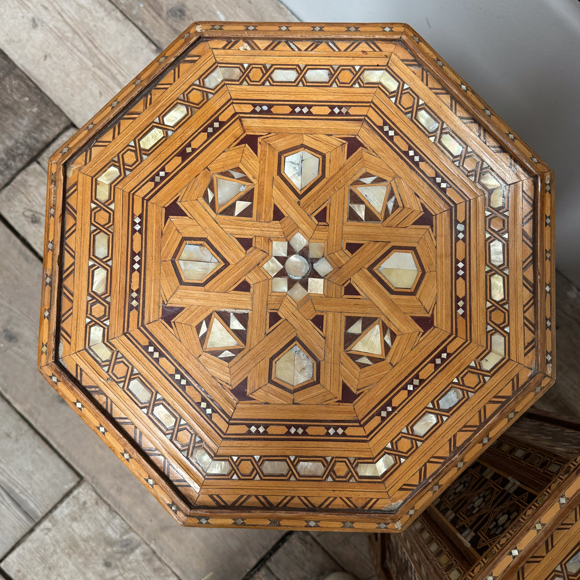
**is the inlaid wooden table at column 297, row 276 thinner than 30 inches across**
Yes

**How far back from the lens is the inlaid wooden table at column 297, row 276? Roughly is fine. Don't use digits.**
Nineteen inches

